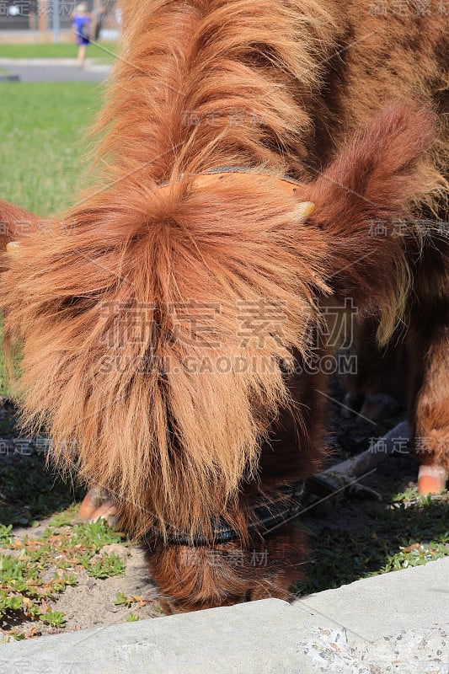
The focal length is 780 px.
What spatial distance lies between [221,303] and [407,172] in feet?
2.38

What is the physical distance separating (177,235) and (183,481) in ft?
2.19

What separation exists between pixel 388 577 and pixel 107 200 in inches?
62.5

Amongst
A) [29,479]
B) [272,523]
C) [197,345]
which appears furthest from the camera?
[29,479]

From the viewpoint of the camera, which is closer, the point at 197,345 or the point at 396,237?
the point at 197,345

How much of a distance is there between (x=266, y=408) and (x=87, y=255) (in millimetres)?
652

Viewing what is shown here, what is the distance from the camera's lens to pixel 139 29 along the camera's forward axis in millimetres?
3055

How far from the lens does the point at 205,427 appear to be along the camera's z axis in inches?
79.3

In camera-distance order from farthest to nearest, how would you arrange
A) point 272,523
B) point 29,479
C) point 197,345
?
point 29,479, point 272,523, point 197,345

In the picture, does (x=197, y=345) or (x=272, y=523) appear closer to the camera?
(x=197, y=345)

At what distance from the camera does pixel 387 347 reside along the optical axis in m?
4.64

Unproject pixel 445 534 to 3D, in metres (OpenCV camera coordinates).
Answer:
(1.07, 0.96, 3.77)

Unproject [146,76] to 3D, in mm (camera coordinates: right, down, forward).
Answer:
(-287, -956, 2850)

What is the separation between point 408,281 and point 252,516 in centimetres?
154

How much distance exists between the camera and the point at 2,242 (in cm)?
244

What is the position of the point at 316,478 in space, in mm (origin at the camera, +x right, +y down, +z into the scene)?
(438, 677, 3705)

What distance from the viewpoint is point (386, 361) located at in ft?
17.5

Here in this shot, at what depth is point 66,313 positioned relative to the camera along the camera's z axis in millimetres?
2143

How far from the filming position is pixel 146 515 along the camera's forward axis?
2209mm

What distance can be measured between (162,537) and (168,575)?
123 mm

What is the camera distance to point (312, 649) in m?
2.24

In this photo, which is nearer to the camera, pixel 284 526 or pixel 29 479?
pixel 284 526

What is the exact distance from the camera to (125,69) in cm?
303
